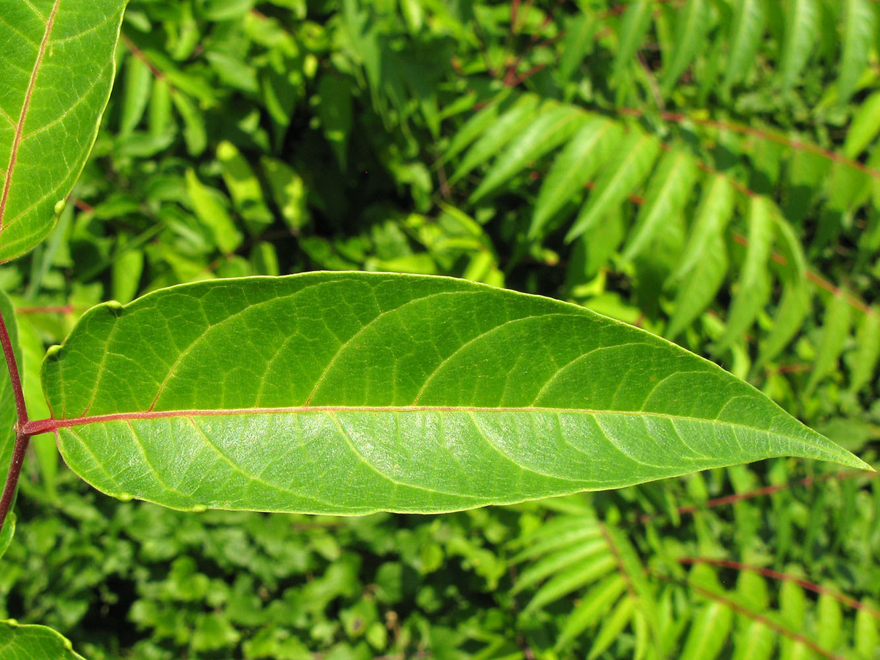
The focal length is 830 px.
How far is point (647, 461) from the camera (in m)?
0.121
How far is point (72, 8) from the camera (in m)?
0.130
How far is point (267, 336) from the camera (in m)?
0.123
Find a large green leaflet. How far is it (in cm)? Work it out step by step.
Location: (387, 396)
Opposite edges: (48, 390), (861, 464)
Size in pixels = sqrt((861 - 48)**2 + (464 - 390)**2) = 816 px
Actual size ~ 12.2 cm
Distance = focal length * actual size / size in pixels = 830 * 12.2 / 816 = 12.4 cm
